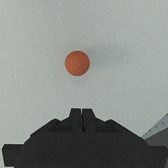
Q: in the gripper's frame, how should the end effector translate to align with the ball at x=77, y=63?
left by 0.001m, up by 0.025m
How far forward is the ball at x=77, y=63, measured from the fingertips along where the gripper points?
~0.104m
